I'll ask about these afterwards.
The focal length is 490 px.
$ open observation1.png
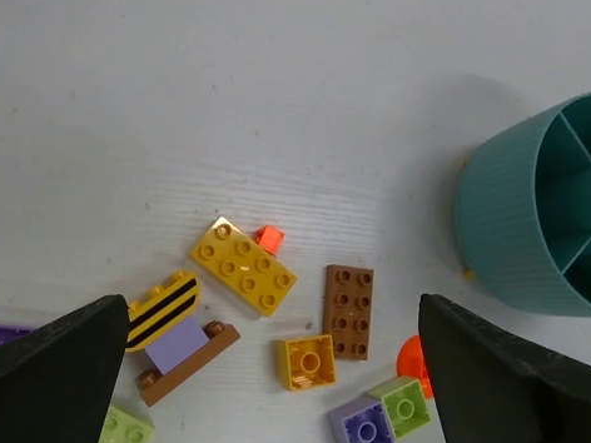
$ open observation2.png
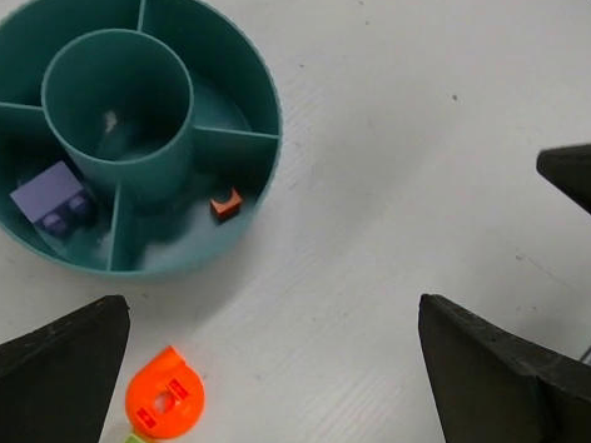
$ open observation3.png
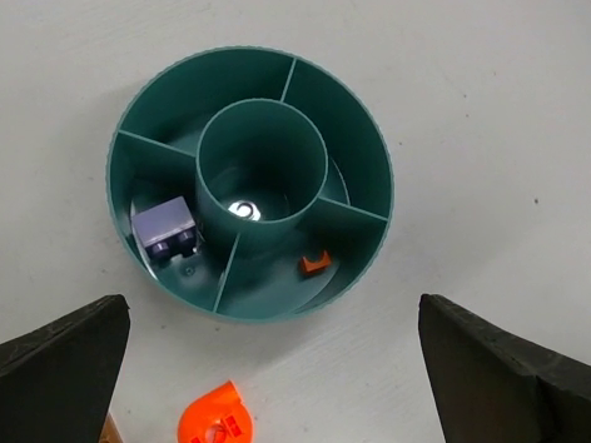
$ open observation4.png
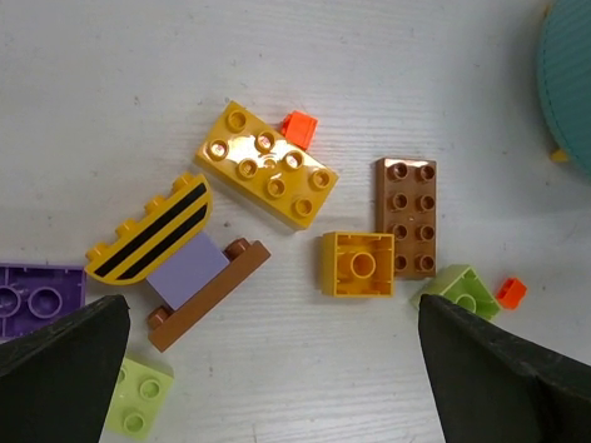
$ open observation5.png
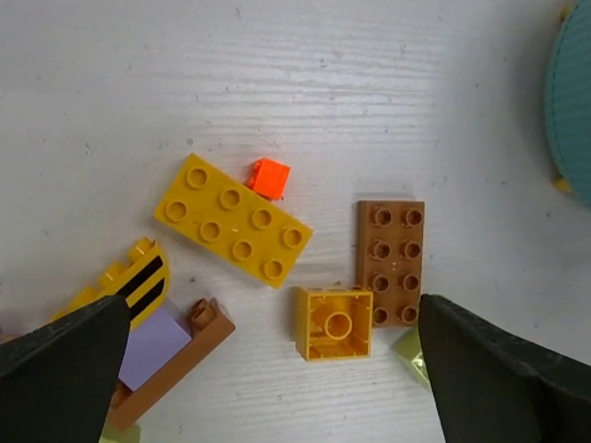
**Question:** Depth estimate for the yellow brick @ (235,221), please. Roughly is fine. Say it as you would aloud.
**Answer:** two hundred eleven millimetres

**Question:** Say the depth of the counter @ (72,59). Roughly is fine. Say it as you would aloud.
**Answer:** two hundred eight millimetres

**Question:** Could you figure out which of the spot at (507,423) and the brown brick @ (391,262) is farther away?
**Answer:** the brown brick @ (391,262)

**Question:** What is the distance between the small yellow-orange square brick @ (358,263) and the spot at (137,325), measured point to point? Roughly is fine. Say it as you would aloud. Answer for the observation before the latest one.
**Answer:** one hundred twelve millimetres

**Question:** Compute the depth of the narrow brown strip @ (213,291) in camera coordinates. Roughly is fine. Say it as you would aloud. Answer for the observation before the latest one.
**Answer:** two hundred ten millimetres

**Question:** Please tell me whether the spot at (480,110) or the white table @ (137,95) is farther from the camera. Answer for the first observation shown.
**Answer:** the spot at (480,110)

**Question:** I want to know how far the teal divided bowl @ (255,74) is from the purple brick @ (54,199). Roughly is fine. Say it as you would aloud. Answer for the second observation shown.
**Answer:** one hundred twenty-three millimetres

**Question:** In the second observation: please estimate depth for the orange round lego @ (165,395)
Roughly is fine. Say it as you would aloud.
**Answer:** two hundred eighty-nine millimetres

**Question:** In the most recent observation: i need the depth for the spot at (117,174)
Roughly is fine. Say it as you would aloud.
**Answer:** two hundred fifteen millimetres

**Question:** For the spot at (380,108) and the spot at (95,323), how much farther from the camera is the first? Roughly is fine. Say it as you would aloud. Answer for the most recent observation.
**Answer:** one hundred nineteen millimetres

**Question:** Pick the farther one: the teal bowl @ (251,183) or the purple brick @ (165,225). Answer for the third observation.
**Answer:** the teal bowl

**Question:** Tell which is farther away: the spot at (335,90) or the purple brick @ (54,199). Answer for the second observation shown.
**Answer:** the spot at (335,90)

